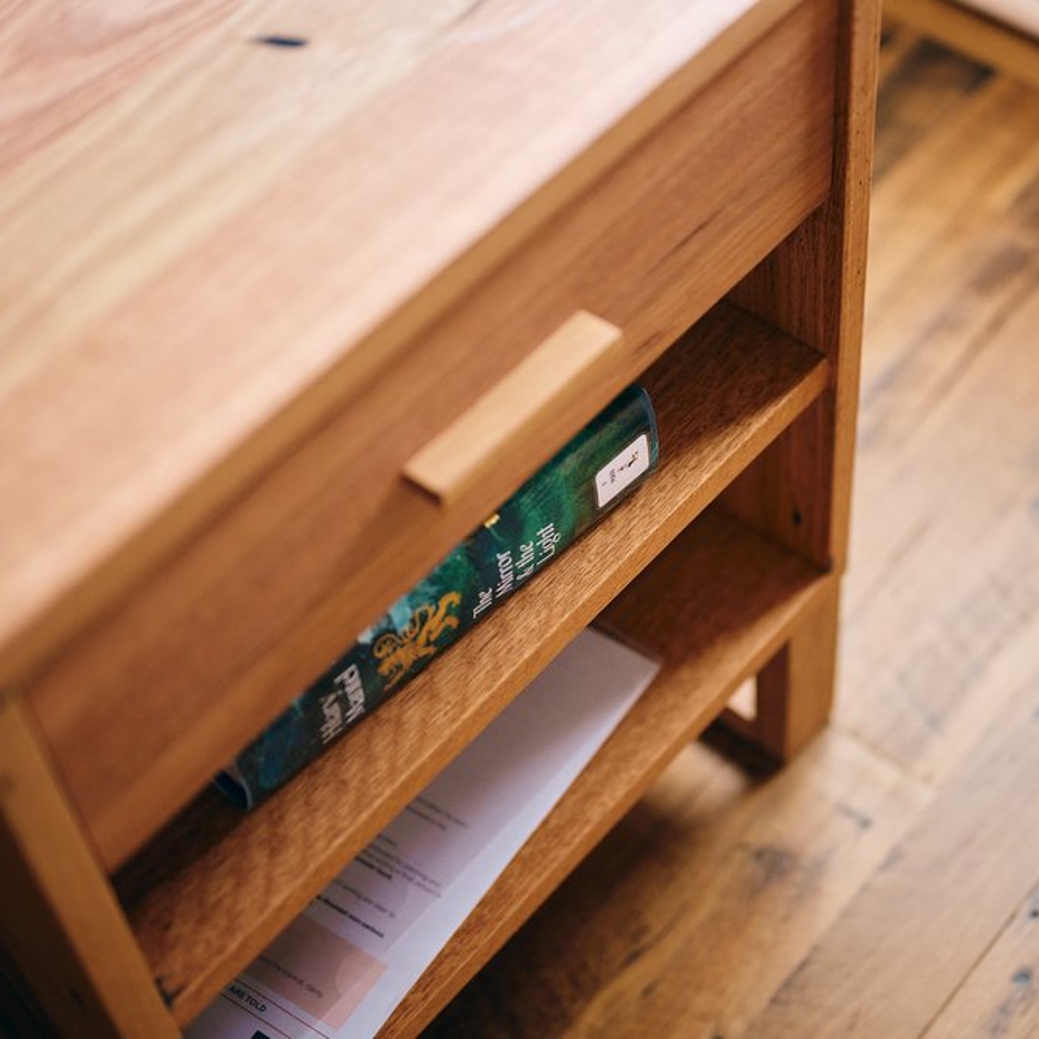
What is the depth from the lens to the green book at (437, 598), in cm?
82.0
